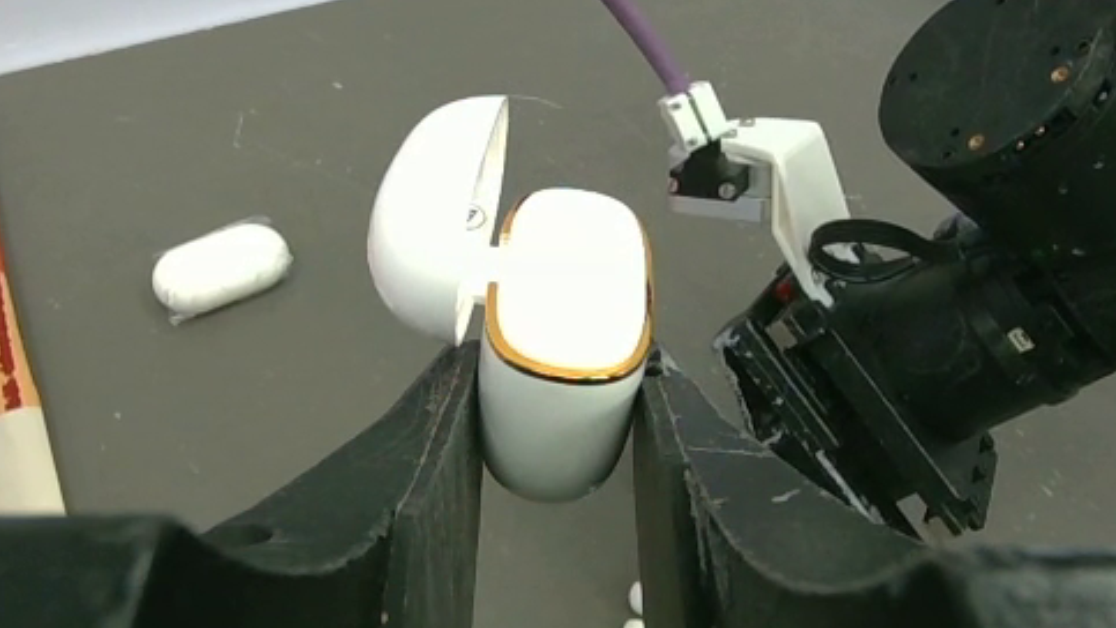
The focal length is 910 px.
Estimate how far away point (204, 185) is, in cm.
52.7
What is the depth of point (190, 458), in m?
0.39
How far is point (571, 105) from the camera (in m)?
0.63
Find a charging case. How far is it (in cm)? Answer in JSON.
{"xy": [564, 287], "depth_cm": 12.5}
